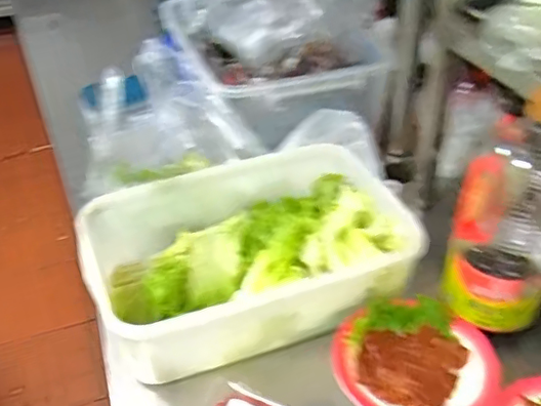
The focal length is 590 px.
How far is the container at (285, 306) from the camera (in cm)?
72.0
